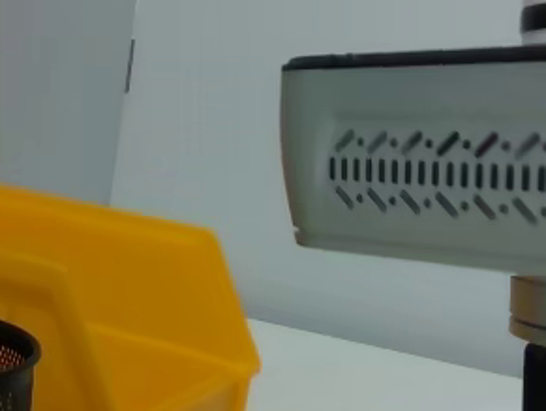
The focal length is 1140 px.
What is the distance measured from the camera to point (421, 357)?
86.1 centimetres

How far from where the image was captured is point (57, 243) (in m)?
0.58

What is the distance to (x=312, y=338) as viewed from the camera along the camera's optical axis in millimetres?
864

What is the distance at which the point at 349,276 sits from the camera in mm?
908

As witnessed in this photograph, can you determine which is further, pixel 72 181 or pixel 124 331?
pixel 72 181

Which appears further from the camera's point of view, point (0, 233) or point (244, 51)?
point (244, 51)

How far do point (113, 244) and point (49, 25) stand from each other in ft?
0.94

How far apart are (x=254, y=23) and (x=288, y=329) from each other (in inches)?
9.48

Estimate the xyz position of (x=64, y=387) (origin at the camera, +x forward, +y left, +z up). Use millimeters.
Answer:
(439, 81, -71)

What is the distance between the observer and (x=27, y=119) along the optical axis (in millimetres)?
796

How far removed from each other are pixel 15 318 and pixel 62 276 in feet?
0.10

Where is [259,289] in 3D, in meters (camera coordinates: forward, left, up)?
(0.930, 0.010, -0.069)

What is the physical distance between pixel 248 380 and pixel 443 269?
368 mm

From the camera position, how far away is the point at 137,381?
0.56 meters

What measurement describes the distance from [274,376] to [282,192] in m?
0.20

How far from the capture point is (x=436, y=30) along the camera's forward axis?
2.857ft

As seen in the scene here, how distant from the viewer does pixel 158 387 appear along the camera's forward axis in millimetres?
558

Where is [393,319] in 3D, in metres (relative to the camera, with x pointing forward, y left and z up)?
(0.901, -0.092, -0.089)

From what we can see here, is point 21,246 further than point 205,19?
No

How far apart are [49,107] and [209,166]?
0.16 metres

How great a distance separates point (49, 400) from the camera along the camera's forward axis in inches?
17.46
